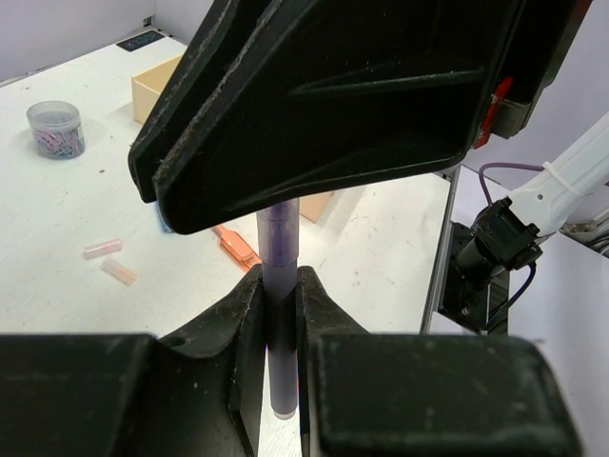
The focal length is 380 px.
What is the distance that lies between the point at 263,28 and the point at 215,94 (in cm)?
1.5

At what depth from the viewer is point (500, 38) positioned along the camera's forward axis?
3.20 inches

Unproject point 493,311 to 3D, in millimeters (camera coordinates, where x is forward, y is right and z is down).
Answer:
(550, 290, 118)

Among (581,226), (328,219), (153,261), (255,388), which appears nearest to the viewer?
(255,388)

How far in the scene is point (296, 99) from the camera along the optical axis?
0.244ft

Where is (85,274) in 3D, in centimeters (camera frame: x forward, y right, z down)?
(40.9, -23.4, 4.7)

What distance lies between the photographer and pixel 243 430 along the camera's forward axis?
7.9 cm

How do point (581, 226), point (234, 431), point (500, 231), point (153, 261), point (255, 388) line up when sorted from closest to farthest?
point (234, 431), point (255, 388), point (153, 261), point (500, 231), point (581, 226)

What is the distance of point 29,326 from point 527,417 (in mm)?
440

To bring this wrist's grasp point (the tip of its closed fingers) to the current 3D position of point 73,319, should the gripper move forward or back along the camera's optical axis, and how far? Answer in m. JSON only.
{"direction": "forward", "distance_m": 0.227}

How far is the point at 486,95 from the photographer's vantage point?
0.294 ft

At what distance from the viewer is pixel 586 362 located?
54.7 cm

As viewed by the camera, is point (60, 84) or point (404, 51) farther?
point (60, 84)

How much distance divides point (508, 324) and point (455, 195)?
25.6 centimetres

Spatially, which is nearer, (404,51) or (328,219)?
(404,51)

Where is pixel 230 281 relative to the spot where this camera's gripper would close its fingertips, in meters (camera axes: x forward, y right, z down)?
(0.309, -0.076, 0.044)

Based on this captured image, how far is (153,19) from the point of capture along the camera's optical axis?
2.726ft

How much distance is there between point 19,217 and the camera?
0.43m

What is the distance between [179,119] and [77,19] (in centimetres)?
76.2

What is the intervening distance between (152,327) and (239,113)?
1.239 feet

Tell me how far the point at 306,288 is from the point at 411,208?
0.57 meters

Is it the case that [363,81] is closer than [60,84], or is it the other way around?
[363,81]

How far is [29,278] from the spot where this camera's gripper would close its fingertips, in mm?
367

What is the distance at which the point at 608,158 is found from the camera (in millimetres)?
382

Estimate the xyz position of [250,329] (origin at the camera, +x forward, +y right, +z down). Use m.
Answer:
(0.089, -0.011, 0.023)

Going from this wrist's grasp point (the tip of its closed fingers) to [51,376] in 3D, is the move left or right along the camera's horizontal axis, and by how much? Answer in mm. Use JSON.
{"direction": "left", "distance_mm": 16}

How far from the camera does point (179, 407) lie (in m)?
0.05
